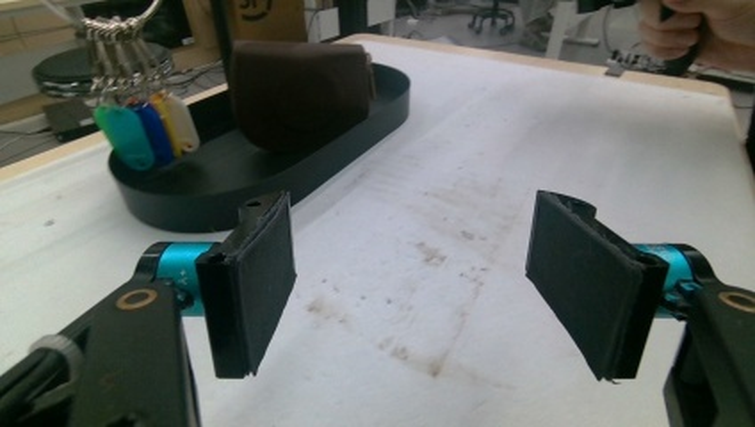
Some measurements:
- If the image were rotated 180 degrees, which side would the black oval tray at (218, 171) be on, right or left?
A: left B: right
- B
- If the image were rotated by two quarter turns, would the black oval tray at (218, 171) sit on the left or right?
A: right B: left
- A
